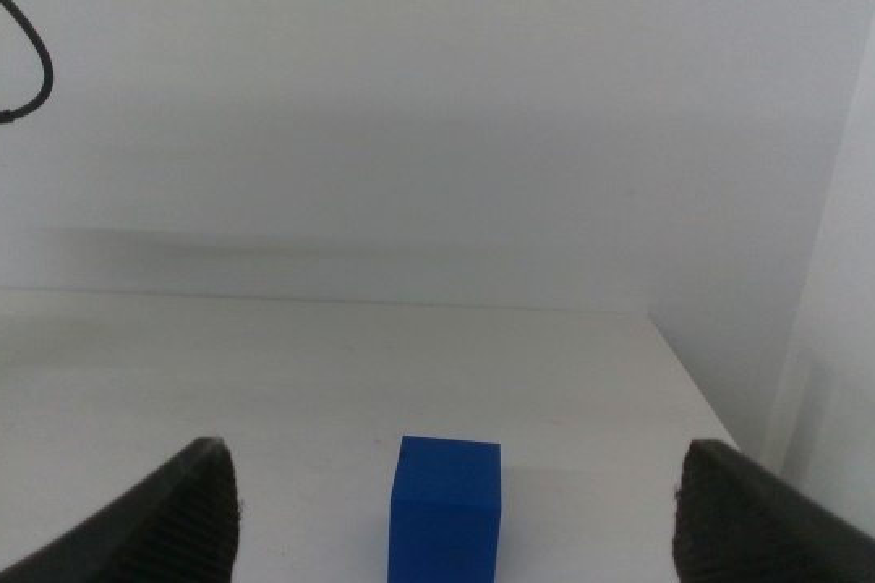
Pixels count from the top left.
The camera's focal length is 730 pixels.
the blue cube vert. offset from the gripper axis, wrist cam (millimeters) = down 126
